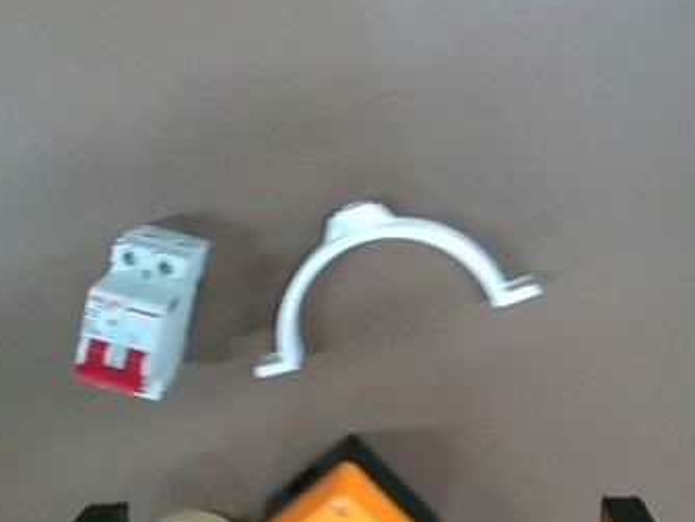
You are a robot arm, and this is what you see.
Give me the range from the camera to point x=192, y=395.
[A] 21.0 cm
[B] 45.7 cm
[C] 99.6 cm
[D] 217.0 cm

[B] 45.7 cm

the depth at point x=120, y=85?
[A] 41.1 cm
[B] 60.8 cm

[A] 41.1 cm

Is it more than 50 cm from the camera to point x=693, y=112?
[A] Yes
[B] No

[B] No

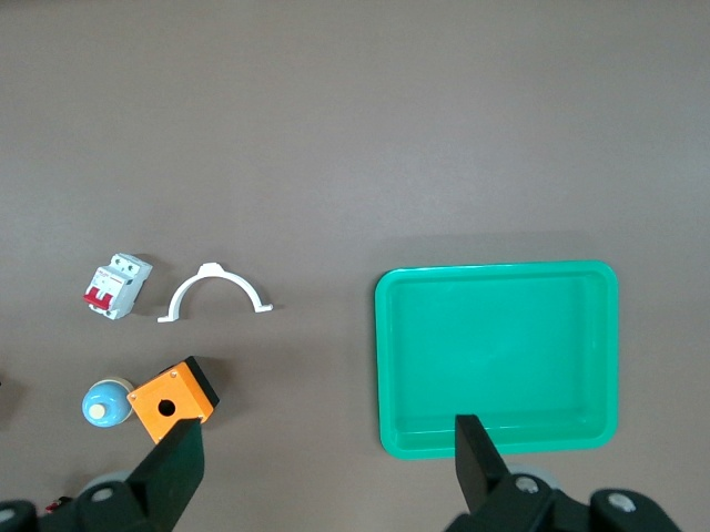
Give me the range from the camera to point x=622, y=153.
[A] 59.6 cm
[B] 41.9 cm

[A] 59.6 cm

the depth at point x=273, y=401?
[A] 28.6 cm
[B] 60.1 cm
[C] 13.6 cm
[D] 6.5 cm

[B] 60.1 cm

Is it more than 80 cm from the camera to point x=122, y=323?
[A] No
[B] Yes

[A] No

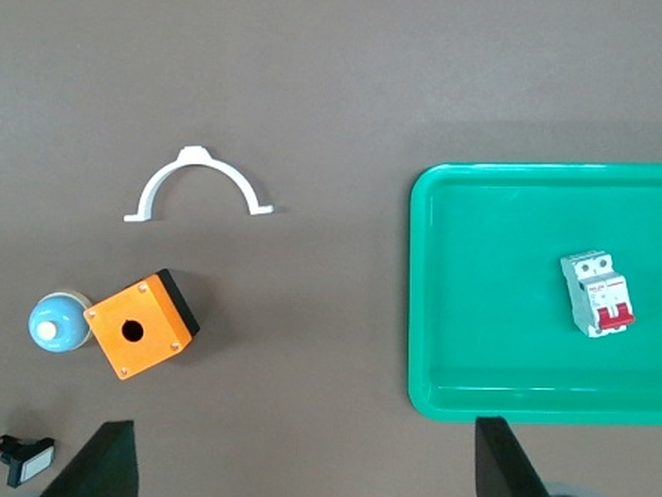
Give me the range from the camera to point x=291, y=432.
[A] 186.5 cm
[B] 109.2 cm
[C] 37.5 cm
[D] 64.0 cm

[D] 64.0 cm

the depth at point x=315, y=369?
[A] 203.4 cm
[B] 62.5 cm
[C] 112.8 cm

[B] 62.5 cm

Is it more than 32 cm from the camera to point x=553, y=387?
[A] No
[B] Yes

[B] Yes

